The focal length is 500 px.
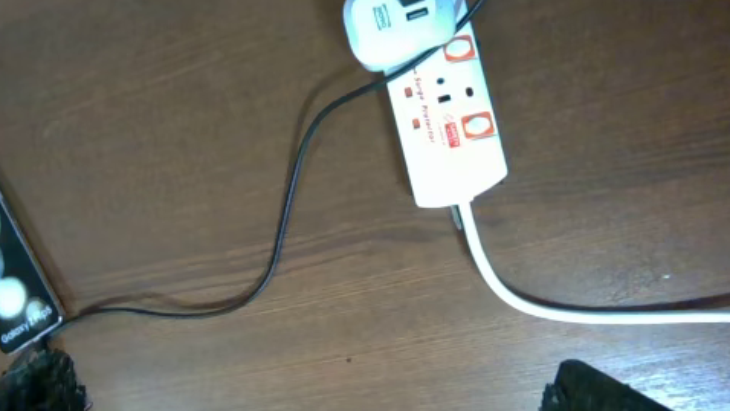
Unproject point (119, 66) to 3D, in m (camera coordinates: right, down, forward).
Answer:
(-0.206, -0.117, 0.397)

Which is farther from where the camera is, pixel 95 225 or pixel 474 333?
pixel 95 225

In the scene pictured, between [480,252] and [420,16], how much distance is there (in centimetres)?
16.3

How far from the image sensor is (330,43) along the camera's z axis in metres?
0.377

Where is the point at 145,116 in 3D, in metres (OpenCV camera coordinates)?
(-0.183, -0.074, 0.396)

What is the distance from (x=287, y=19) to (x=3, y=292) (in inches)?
13.41

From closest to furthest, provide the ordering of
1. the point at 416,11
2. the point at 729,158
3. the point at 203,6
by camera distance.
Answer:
the point at 416,11 < the point at 729,158 < the point at 203,6

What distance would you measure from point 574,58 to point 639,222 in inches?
4.79

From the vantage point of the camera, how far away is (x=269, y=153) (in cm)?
38.5

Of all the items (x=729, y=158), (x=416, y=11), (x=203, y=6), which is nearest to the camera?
(x=416, y=11)

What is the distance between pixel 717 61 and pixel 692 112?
0.036 metres

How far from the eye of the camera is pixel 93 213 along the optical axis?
15.90 inches

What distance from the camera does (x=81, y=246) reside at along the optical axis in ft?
1.333

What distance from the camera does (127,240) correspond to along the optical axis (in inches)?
15.80

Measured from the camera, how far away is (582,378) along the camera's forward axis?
8.9 centimetres

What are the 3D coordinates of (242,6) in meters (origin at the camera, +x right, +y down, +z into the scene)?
(-0.098, -0.158, 0.384)

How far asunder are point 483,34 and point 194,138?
23.5cm

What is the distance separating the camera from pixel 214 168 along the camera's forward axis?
39.1 cm

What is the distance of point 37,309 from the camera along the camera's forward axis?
402mm

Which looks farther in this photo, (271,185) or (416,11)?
(271,185)

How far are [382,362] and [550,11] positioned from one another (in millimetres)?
283

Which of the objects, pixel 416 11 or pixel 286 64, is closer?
pixel 416 11

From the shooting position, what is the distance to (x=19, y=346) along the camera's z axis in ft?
1.330
